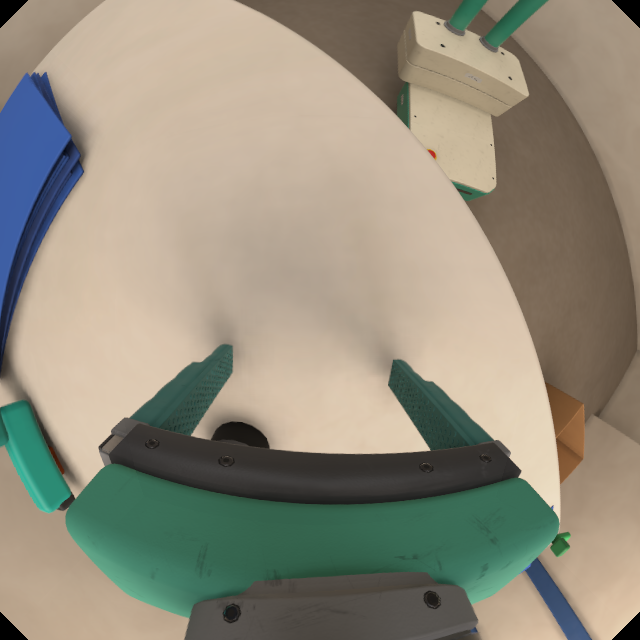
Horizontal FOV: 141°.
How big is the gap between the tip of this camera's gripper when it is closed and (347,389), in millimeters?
45

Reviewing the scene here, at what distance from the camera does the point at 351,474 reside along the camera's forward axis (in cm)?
6.3

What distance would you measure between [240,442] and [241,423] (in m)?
0.028

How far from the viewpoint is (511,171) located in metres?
0.882

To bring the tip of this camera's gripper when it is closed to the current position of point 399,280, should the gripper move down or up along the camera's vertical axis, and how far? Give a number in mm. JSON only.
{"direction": "up", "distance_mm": 71}

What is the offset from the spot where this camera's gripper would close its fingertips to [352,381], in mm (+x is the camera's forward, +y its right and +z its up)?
(21, 35, -17)

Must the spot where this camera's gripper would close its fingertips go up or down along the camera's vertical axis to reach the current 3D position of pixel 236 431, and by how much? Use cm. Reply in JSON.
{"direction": "down", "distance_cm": 6.3}

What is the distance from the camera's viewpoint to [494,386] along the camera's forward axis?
23.8 cm

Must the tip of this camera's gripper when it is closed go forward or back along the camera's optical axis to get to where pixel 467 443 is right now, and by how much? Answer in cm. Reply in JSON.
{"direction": "back", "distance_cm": 11.1}

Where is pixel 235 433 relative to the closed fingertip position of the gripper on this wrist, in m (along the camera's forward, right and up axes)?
(0.005, -0.070, -0.064)

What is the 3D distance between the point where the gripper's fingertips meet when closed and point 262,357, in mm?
45

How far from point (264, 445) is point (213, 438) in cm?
4.8

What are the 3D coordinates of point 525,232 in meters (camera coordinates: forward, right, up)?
(0.944, 1.002, 0.426)

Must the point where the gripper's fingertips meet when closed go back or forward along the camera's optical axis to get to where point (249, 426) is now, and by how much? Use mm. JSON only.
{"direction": "forward", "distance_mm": 22}

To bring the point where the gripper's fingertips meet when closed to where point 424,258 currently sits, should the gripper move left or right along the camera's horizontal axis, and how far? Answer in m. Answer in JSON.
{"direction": "right", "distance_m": 0.095}

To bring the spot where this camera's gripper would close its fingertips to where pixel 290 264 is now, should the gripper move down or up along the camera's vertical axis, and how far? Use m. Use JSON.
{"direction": "up", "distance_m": 0.082}

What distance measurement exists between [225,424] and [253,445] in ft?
0.128

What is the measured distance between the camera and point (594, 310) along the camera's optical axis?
3.475ft

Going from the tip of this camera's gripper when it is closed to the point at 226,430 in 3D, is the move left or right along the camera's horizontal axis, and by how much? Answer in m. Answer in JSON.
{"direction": "left", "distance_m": 0.080}

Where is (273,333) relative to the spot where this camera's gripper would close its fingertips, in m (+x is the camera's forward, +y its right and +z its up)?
(0.009, -0.033, 0.026)
